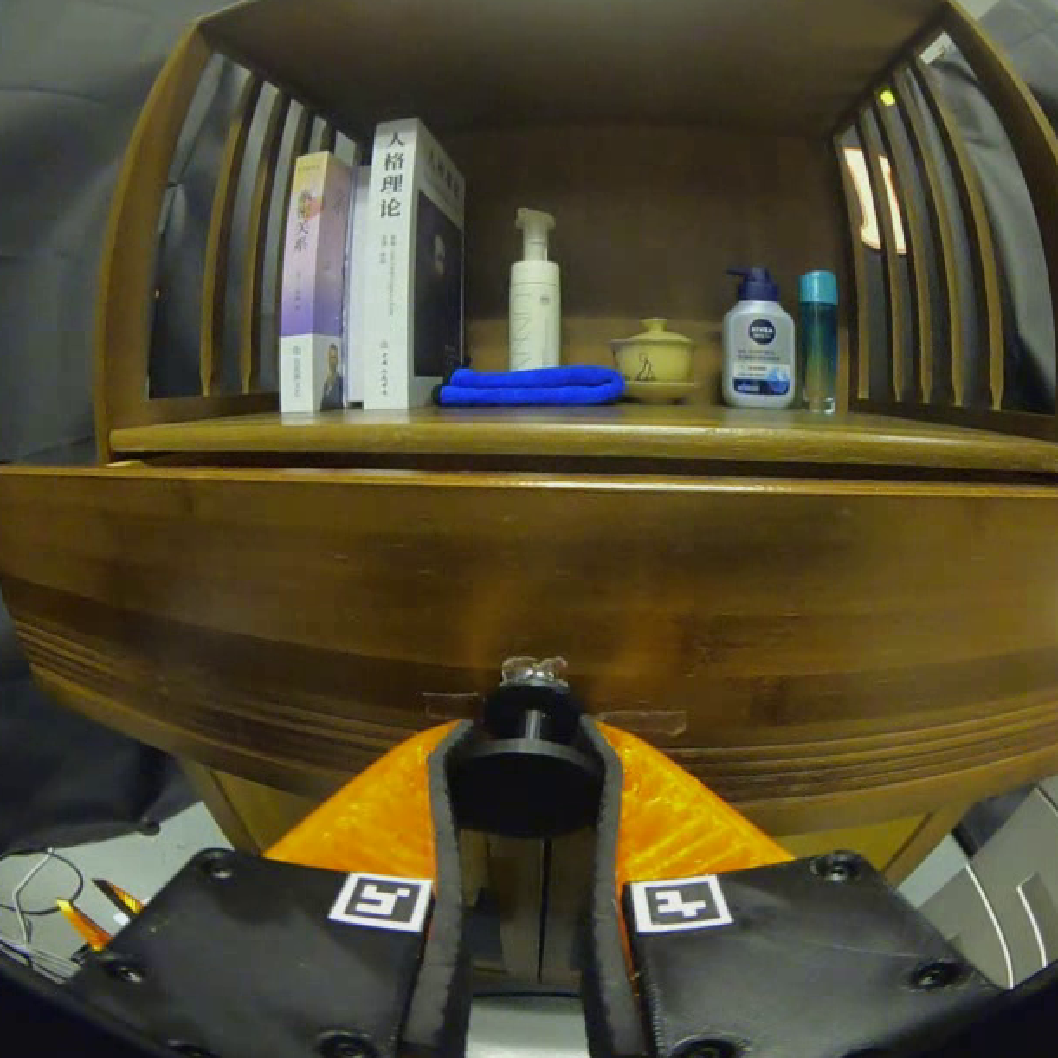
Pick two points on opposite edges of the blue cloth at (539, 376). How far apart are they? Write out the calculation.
Real size ≈ 12.5 cm
Edges: (451, 378), (620, 375)
Apparent size = √((620 − 451)² + (378 − 375)²) = 169 px
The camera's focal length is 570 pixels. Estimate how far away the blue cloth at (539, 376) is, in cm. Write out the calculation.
Depth = focal length × real size ÷ apparent size = 570 × 12.5 ÷ 169 = 42.2 cm
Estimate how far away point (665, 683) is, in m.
0.158
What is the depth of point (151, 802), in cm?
66.2
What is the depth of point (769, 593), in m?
0.149
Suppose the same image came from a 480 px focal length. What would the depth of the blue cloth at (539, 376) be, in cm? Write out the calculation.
Depth = focal length × real size ÷ apparent size = 480 × 12.5 ÷ 169 = 35.5 cm
